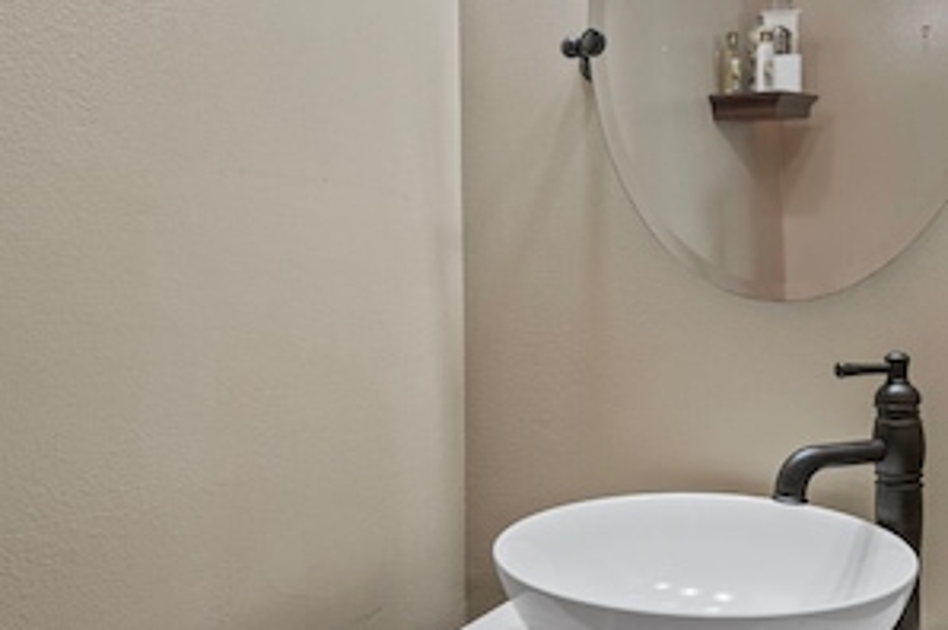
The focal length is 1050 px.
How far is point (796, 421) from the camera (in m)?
1.034
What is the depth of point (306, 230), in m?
0.993
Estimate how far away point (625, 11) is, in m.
1.127
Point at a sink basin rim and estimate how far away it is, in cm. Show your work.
Pixel: (758, 548)
Opposite edges: (494, 548), (914, 561)
Size in pixels = sqrt((914 - 494)^2 + (561 - 548)^2) = 420 px
True size ≈ 36.9 cm
Depth = focal length * true size / size in pixels = 1050 * 36.9 / 420 = 92.2 cm
